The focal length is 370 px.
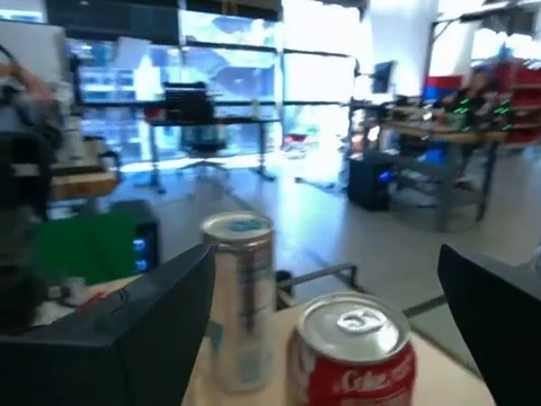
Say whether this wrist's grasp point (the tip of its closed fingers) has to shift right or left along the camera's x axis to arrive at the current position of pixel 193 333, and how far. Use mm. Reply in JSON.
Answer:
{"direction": "left", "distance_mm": 38}

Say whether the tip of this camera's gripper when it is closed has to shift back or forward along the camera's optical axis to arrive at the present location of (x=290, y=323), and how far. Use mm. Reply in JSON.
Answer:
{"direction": "forward", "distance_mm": 273}

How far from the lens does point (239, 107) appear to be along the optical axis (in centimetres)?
458.3

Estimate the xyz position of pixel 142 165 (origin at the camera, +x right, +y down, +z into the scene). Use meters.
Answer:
(-1.437, -0.429, 4.266)

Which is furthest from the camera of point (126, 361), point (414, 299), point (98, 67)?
point (98, 67)

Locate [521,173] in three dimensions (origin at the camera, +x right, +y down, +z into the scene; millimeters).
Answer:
(3446, -410, 4699)

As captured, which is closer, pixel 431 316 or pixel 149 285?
pixel 149 285

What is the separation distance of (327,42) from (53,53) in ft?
10.359

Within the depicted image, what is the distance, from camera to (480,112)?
9.876 feet

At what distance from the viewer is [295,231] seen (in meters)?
3.163

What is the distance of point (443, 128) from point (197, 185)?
8.870ft

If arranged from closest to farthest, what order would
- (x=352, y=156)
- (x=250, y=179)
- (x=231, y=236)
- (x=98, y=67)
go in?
(x=231, y=236) < (x=352, y=156) < (x=98, y=67) < (x=250, y=179)

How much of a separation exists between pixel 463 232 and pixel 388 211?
77.8 centimetres

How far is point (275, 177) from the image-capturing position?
484.4cm

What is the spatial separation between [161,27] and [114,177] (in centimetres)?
344.5

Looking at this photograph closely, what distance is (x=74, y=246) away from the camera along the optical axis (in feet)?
4.764

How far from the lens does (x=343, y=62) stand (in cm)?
493.1

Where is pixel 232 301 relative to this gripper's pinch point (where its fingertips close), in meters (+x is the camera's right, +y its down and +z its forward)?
(-0.046, 0.053, 0.156)

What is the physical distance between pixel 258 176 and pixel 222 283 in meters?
4.581

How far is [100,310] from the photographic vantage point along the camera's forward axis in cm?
6.8

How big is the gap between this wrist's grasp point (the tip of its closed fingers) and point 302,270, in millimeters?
2469

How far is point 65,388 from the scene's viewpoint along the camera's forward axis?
0.164ft

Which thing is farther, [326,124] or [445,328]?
[326,124]

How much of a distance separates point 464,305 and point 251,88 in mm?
4815

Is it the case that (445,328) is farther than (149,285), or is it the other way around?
(445,328)

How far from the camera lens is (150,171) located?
4.236 meters

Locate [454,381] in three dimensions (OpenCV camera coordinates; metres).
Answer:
(0.155, 0.150, 0.293)
